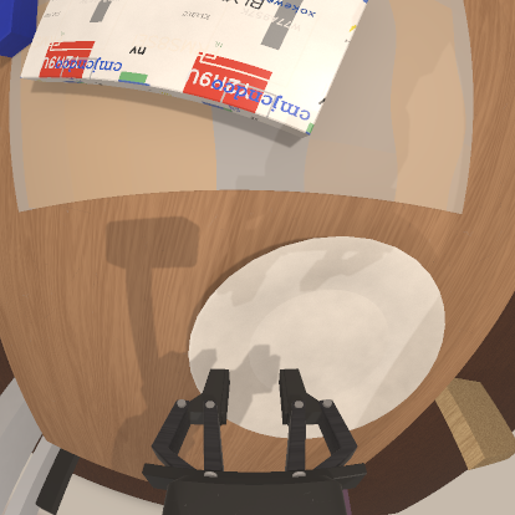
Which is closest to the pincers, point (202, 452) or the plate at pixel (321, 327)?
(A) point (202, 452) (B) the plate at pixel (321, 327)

(B)

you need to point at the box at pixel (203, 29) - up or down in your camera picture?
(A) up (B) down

(A)

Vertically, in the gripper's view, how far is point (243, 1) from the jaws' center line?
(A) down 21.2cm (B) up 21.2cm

(B)

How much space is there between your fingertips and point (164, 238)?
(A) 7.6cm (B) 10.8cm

(B)

